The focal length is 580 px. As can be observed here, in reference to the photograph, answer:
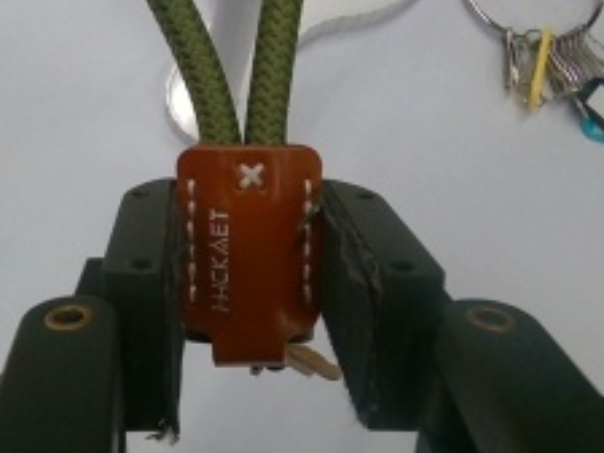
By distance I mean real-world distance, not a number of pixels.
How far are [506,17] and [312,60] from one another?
124mm

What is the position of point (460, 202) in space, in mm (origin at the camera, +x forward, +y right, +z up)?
(347, 88, 13)

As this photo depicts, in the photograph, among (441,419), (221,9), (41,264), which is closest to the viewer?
(441,419)

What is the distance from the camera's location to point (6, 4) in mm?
307

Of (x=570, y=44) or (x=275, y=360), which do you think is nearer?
(x=275, y=360)

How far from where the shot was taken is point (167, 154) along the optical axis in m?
0.313

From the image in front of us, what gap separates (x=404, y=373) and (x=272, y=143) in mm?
44

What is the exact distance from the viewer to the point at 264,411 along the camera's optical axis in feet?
0.986

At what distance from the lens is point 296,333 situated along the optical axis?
4.17 inches

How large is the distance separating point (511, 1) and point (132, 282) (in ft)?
1.201

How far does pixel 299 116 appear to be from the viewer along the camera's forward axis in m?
0.334

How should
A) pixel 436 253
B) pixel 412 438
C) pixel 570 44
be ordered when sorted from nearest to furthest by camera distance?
1. pixel 412 438
2. pixel 436 253
3. pixel 570 44

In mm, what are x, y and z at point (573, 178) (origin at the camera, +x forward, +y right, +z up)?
(366, 155, 28)

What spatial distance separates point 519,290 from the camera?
346 millimetres

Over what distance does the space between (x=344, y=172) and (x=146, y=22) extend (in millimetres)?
141

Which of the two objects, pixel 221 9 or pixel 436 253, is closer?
pixel 221 9

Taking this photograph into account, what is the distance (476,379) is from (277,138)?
0.053 meters

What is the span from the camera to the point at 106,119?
0.309m

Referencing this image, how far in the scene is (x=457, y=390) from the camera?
0.074 meters

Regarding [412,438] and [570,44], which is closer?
[412,438]

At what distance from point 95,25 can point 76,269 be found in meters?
0.139

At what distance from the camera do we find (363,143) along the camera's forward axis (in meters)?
0.340

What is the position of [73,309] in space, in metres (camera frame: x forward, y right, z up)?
(0.074, -0.030, -0.011)
